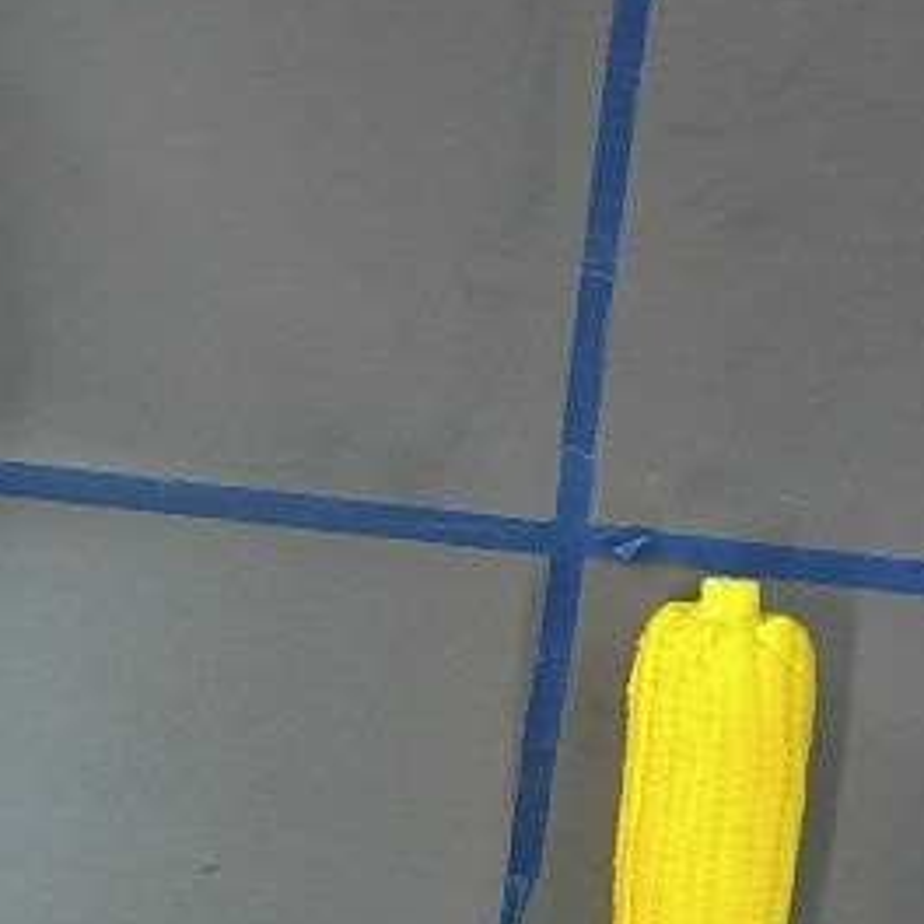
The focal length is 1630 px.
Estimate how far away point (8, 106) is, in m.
0.452
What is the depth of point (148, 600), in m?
0.469
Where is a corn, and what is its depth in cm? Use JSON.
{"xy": [726, 673], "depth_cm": 42.7}
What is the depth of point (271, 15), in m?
0.450
